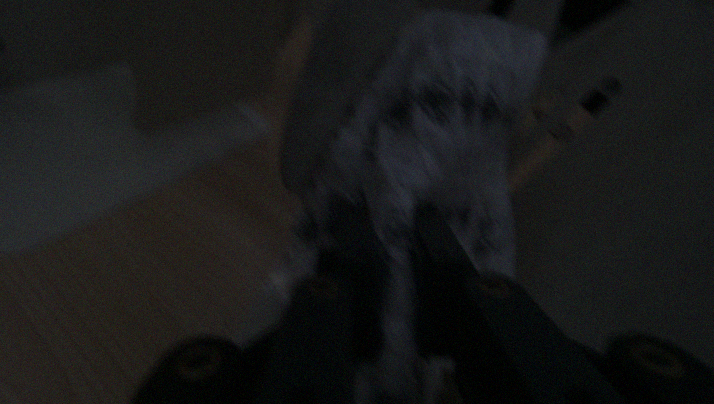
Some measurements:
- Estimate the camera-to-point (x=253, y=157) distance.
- approximately 202 millimeters
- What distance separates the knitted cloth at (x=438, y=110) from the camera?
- approximately 91 millimeters
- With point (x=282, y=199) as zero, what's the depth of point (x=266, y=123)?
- approximately 30 millimeters
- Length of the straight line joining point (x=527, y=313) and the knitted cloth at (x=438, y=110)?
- approximately 52 millimeters
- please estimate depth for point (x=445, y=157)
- approximately 93 millimeters
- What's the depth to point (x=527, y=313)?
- approximately 61 millimeters
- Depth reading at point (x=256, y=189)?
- approximately 190 millimeters
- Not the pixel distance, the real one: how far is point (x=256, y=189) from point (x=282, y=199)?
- approximately 14 millimeters
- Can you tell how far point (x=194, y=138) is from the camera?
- approximately 195 millimeters
